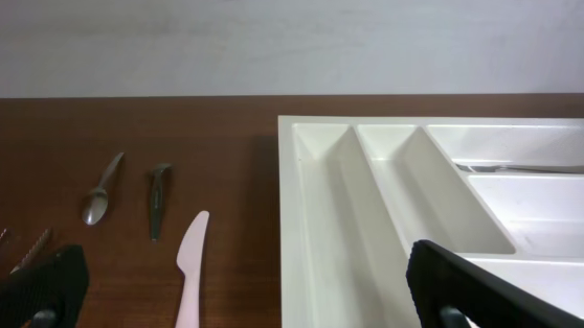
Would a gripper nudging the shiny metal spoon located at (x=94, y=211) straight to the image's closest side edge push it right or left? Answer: left
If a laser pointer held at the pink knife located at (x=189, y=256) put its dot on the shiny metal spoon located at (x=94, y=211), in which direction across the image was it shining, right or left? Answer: left
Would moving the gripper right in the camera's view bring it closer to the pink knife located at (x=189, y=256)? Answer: no
